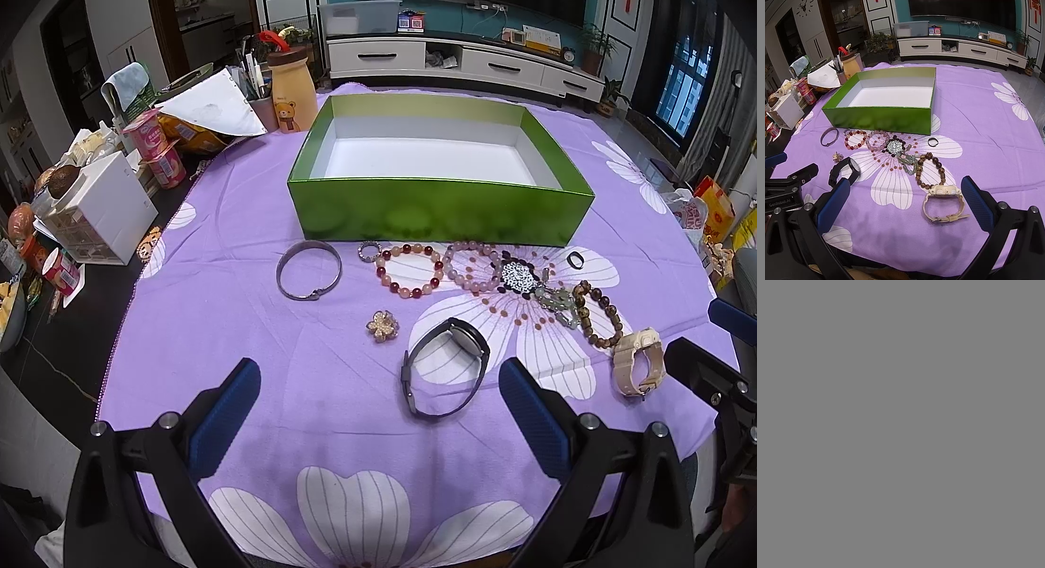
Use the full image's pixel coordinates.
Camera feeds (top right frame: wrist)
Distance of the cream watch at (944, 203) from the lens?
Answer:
194 millimeters
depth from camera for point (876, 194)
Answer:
218 millimeters
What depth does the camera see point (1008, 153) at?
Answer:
225 millimeters
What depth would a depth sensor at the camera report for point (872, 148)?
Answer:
279 millimeters
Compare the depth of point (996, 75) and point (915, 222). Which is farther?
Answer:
point (996, 75)
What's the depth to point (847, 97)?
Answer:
388 millimeters
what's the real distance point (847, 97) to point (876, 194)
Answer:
321 millimeters
